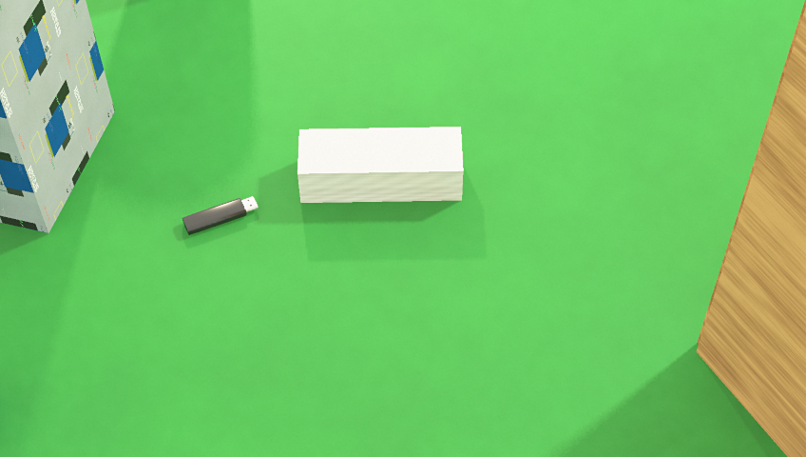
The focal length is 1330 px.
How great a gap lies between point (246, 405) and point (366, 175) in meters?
0.14

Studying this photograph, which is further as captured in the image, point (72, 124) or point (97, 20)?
point (97, 20)

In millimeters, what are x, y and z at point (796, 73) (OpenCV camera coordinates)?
(147, -58, 497)

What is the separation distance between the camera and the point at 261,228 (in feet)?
2.33

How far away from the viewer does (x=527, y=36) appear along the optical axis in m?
0.80

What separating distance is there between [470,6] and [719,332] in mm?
280

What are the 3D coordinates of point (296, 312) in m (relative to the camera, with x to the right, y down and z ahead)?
(-0.054, 0.043, 0.676)

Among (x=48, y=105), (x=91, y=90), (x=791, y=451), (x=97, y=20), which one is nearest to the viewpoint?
(x=791, y=451)

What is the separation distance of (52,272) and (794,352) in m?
0.37

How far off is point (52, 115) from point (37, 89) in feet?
0.08

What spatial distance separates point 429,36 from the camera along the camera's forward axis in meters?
0.80

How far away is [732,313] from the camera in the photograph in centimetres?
61.4

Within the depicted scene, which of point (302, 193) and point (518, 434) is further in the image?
point (302, 193)

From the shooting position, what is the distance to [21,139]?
25.73 inches

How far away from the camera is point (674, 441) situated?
0.63m

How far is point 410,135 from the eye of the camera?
2.347 ft

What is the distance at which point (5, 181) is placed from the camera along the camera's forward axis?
0.68 metres
